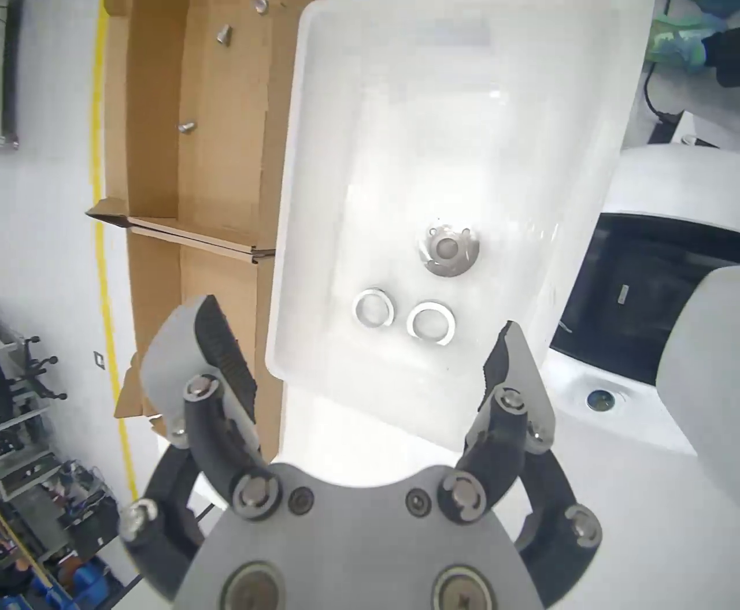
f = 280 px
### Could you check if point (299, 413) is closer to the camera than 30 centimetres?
No

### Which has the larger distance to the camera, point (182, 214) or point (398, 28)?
Point (182, 214)

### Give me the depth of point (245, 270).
About 36.7 centimetres

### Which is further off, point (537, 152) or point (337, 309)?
Point (337, 309)

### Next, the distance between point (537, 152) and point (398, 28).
About 17.3 centimetres

